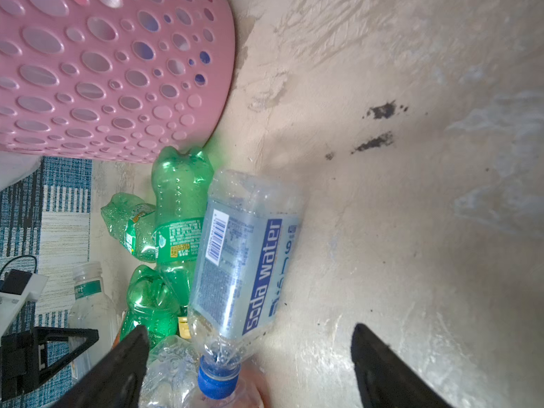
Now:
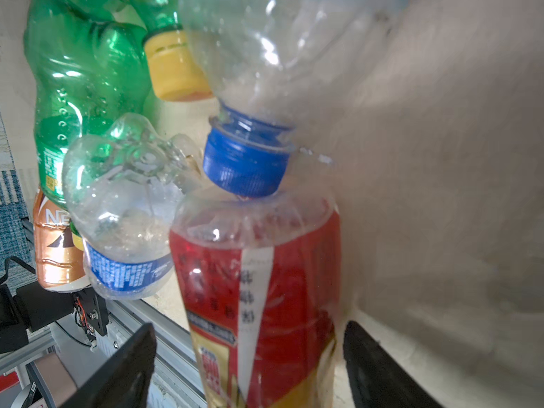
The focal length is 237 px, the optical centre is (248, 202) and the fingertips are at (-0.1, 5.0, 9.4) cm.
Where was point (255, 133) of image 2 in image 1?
[219, 372]
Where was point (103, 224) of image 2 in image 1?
out of view
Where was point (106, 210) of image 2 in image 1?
[154, 399]
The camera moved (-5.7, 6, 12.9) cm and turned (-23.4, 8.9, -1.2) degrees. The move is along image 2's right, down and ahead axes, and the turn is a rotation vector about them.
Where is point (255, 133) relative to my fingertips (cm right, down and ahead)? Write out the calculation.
In image 1: (219, 372)
Lens distortion: small, but non-square pixels can throw off triangulation
Estimated depth ≈ 7.6 cm
Right of the camera = (x - centre x) × depth / focal length = (255 - 248) × 7.6 / 237 = 0.2 cm
Down from the camera = (y - centre y) × depth / focal length = (133 - 202) × 7.6 / 237 = -2.2 cm
Offset = (right, down, depth) - fingertips = (0.2, -2.2, 7.6) - (-0.1, 5.0, 9.4) = (0.3, -7.2, -1.8) cm
Between the fingers? no
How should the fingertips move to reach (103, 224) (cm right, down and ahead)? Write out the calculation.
In image 1: out of view, so can't triangulate
Estimated depth ≈ 9.9 cm
Right of the camera = (x - centre x) × depth / focal length = (103 - 248) × 9.9 / 237 = -6.1 cm
Down from the camera = (y - centre y) × depth / focal length = (224 - 202) × 9.9 / 237 = 0.9 cm
Offset = (right, down, depth) - fingertips = (-6.1, 0.9, 9.9) - (-0.1, 5.0, 9.4) = (-6.0, -4.1, 0.5) cm
Between the fingers? no
